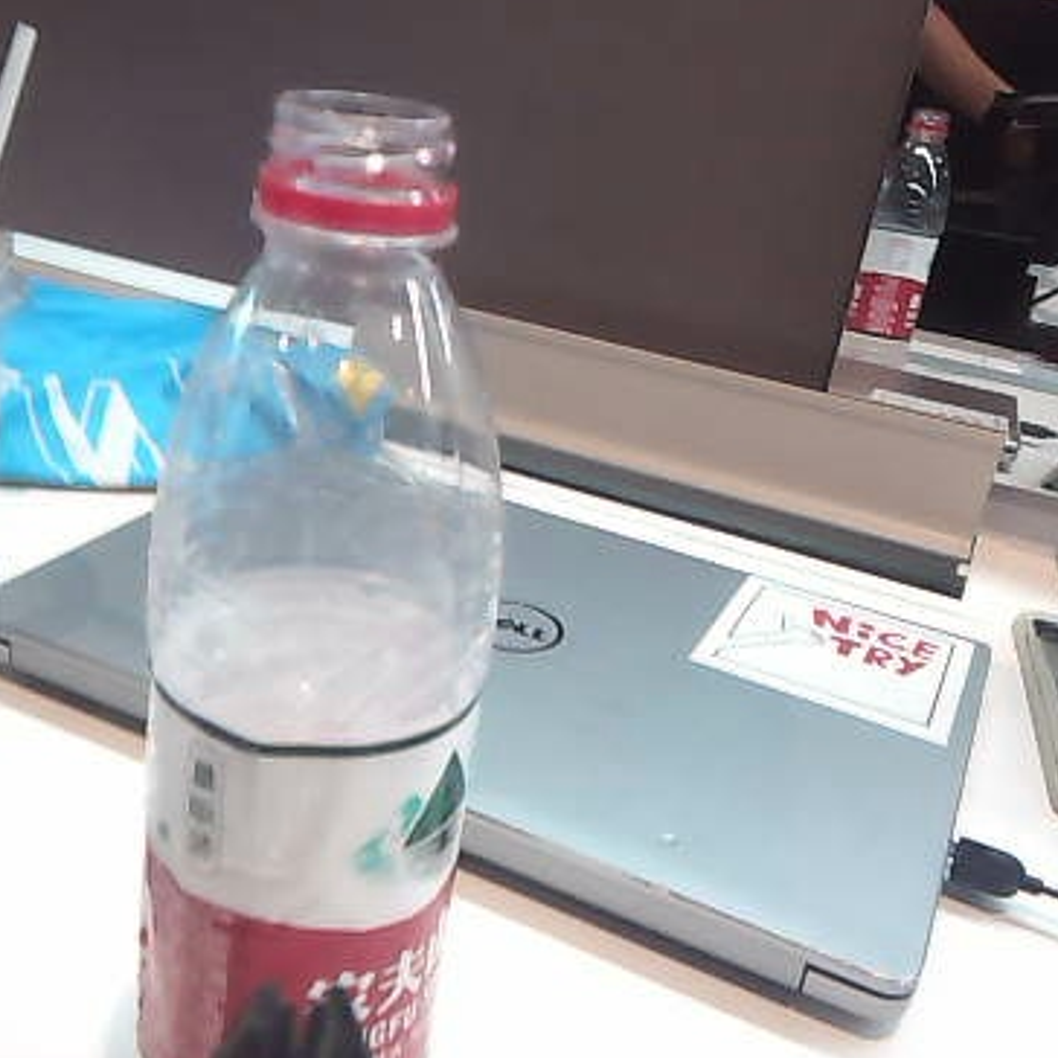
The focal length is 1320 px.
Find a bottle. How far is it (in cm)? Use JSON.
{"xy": [326, 562], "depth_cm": 20.8}
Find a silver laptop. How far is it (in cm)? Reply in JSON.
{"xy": [719, 762], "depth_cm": 42.0}
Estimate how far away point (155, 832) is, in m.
0.242
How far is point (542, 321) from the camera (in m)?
0.789
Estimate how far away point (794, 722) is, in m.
0.449
